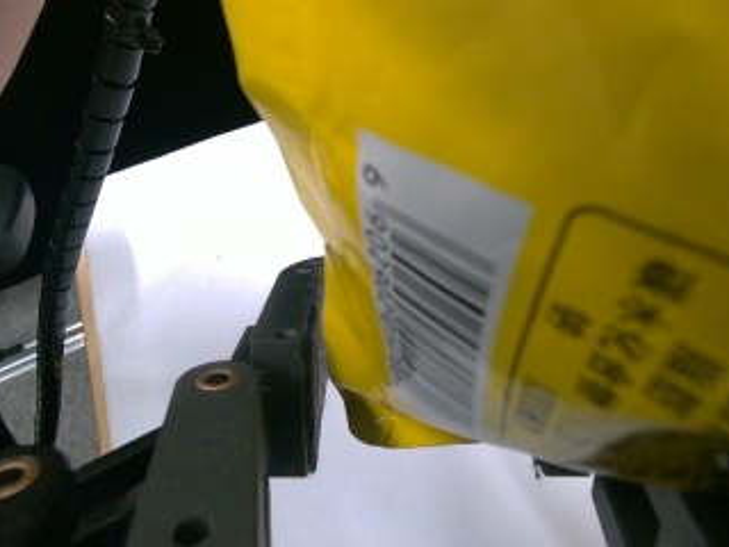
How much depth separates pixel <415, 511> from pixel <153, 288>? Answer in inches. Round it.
4 in.
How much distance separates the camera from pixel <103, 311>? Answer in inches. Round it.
10 in.
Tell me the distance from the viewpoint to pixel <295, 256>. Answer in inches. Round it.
11 in.
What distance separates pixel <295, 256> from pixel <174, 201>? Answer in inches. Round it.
4 in.
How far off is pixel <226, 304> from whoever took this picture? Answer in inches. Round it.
10 in.
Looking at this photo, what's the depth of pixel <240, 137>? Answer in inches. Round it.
14 in.
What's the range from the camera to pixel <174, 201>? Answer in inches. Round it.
13 in.
